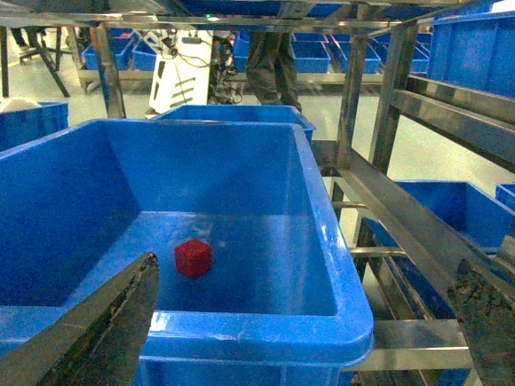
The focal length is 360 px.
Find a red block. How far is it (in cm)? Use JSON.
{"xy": [192, 254], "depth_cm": 46.6}
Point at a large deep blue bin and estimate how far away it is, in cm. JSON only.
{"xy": [6, 130], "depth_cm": 78.0}
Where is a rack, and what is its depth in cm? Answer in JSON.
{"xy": [508, 130], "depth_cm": 50.8}
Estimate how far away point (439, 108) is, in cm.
70.8
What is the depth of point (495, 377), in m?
0.083
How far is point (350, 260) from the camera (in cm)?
21.6
